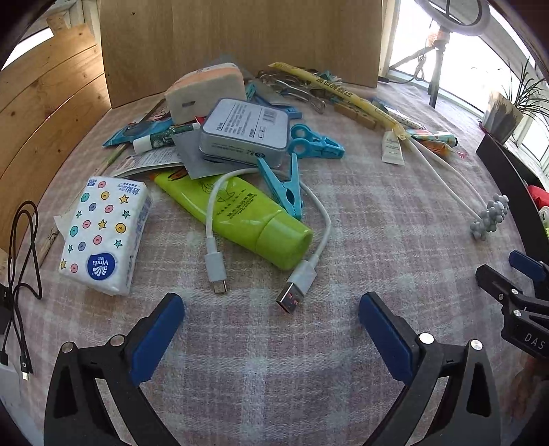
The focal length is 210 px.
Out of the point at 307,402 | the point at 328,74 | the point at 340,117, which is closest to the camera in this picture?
the point at 307,402

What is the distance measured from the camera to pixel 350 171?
0.168 meters

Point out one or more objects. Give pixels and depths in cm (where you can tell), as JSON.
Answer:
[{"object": "starred tissue pack", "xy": [103, 233], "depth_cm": 9.9}, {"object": "green tube", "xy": [240, 213], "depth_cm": 12.0}, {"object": "blue clothespin", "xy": [287, 187], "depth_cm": 13.7}, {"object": "sponge", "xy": [206, 89], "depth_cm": 17.3}, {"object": "grey tin box", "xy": [245, 132], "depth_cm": 14.5}, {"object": "white cable", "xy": [328, 223]}]

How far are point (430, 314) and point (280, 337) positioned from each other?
0.333 ft

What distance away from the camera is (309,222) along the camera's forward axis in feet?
0.463

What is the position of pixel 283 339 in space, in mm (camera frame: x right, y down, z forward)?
(6, 57, 102)

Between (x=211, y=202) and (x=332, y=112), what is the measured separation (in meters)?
0.204

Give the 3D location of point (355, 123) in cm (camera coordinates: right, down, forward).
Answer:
(10.2, -13.1, 21.6)

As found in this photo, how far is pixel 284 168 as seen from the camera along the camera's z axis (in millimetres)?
168

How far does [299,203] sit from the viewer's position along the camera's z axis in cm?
13.3

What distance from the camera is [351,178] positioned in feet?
0.535

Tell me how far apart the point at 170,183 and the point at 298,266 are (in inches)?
4.55

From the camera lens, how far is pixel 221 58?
266 millimetres

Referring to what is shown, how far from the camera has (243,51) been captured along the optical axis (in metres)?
0.262

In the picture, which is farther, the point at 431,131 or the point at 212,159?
the point at 431,131

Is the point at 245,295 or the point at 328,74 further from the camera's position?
the point at 328,74

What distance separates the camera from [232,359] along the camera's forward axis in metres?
0.096

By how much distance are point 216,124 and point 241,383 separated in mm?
171
